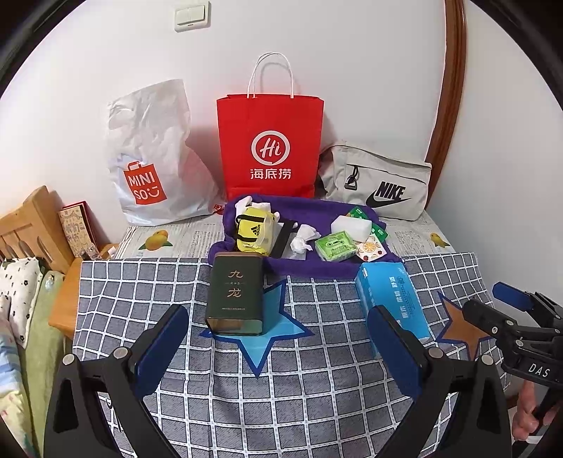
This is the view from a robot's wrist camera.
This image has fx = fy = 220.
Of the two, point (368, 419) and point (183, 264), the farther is point (183, 264).
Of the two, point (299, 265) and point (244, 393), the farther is point (299, 265).
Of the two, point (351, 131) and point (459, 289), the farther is point (351, 131).
